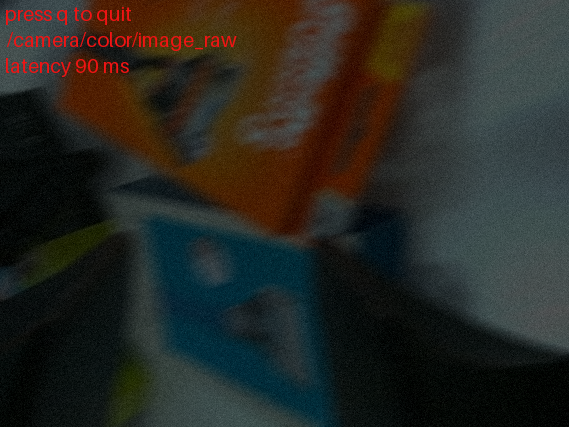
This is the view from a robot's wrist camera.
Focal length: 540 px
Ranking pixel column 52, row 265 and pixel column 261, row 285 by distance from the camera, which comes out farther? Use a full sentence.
From the camera's viewpoint, the farther of pixel column 52, row 265 and pixel column 261, row 285 is pixel column 52, row 265.
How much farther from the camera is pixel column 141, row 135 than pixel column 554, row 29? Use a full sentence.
The camera's distance to pixel column 141, row 135 is greater than its distance to pixel column 554, row 29 by 3.1 inches.
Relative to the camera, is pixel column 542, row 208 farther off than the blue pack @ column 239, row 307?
Nope
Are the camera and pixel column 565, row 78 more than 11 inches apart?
Nope
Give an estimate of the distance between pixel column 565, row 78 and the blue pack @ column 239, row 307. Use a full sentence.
The estimated distance from the blue pack @ column 239, row 307 to pixel column 565, row 78 is 6.9 inches.
